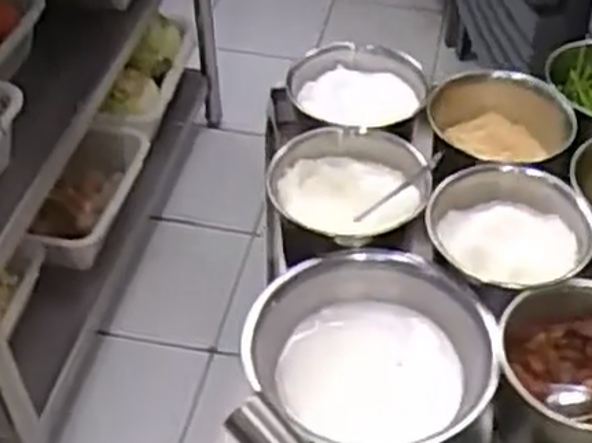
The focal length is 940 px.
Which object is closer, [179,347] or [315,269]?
[315,269]

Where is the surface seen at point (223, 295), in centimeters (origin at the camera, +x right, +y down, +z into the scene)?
(-13.3, 13.7, 175.4)

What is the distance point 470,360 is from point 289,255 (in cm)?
16.2

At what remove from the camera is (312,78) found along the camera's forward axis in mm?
839

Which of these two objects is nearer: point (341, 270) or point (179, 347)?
point (341, 270)

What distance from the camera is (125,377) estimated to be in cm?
169.9

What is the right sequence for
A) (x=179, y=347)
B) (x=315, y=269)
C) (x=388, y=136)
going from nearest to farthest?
(x=315, y=269), (x=388, y=136), (x=179, y=347)

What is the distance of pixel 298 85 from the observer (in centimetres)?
79.6

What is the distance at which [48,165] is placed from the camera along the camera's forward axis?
4.683 feet

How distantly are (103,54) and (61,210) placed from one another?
30.8 cm

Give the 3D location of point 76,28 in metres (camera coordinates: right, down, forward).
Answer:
(-0.318, -0.283, 1.395)

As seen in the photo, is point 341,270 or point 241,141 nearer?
point 341,270

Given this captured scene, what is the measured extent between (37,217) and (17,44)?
281mm

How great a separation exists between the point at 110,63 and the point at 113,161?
0.867 feet

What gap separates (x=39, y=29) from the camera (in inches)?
56.14

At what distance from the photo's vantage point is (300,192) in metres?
0.731

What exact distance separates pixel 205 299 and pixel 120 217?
0.254m

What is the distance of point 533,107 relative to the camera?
30.99 inches

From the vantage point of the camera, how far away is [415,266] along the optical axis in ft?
2.229

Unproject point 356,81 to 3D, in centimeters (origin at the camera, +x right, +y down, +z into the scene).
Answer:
(5.5, -12.7, 84.8)

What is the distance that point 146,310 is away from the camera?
1.699 meters

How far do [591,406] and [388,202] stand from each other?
213mm

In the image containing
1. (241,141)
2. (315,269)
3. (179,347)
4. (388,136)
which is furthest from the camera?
(241,141)
